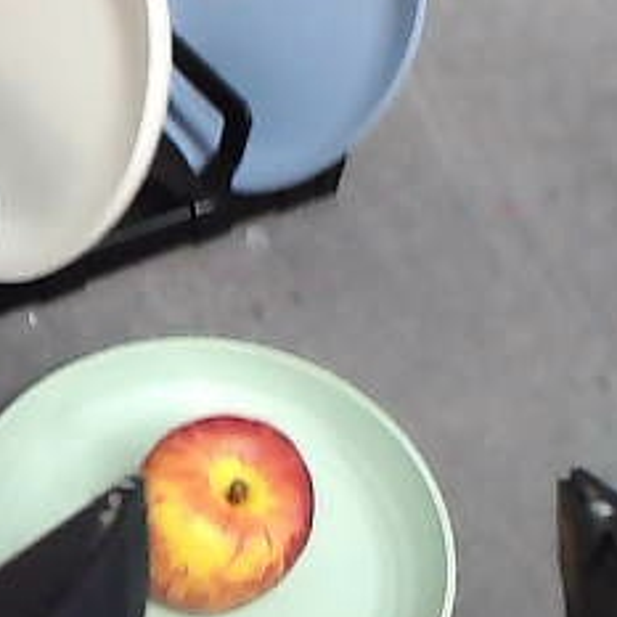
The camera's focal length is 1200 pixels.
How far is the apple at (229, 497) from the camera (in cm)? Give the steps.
Actual size ≈ 7.2 cm
Endpoints: (224, 416), (237, 606)
Size in the image = √((237 − 224)² + (606 − 416)²) = 190 px
Distance = focal length × actual size ÷ size in the image = 1200 × 7.2 ÷ 190 = 45.5 cm
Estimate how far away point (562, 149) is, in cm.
76.0
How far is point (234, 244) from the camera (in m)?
0.63
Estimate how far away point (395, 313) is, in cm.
62.5
